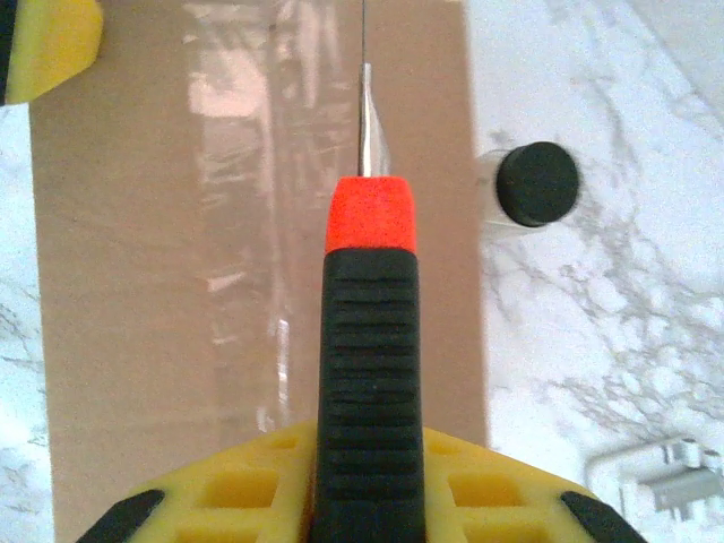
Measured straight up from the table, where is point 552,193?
It's 10.6 cm up.
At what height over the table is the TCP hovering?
The drop is 21.3 cm.
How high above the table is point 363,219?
It's 24.2 cm up.
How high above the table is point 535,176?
It's 10.6 cm up.
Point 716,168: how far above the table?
Its height is 0.0 cm.
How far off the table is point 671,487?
It's 2.3 cm up.
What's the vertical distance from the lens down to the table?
It's 30.4 cm up.
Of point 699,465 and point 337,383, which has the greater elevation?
Point 337,383 is higher.
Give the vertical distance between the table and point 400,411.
Its height is 24.9 cm.
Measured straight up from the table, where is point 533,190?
It's 10.5 cm up.
